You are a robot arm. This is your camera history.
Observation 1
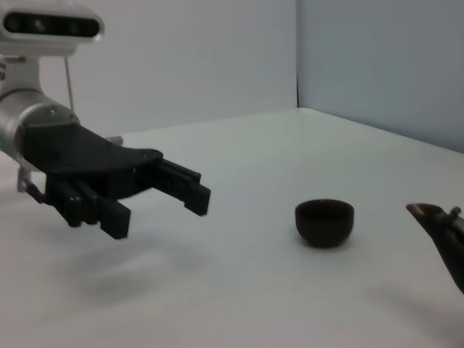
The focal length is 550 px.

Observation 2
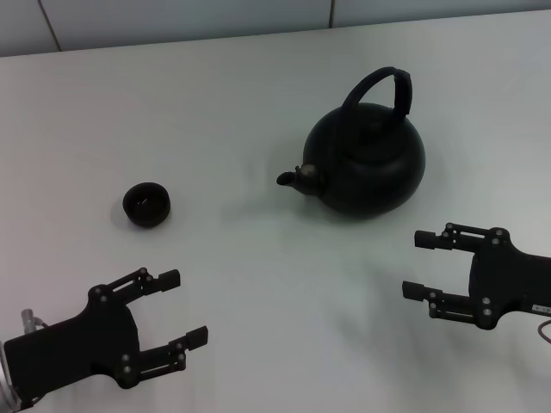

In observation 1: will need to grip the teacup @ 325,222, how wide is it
roughly 0.048 meters

